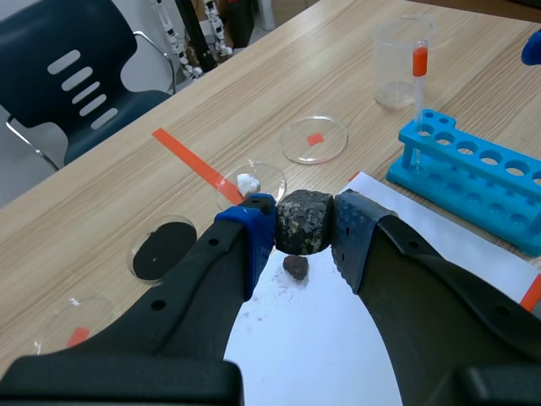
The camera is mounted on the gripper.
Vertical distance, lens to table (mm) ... 314
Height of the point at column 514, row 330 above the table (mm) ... 239
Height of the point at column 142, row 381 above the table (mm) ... 264
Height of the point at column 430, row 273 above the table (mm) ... 230
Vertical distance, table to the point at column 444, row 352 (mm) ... 222
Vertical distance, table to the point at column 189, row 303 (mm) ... 245
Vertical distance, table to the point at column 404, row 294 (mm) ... 216
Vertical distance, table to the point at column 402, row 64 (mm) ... 63
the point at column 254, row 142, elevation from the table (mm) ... 0
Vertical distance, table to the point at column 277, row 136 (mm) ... 0
